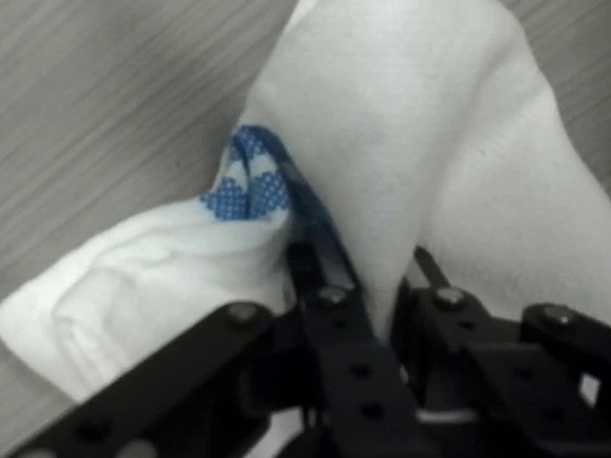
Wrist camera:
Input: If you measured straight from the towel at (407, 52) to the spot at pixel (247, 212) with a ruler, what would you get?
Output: 0.061 m
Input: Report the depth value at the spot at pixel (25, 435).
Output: 0.204 m
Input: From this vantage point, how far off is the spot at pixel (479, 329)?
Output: 0.125 m
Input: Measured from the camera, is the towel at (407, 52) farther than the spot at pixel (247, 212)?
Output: No
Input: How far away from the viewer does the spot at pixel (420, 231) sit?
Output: 0.152 m
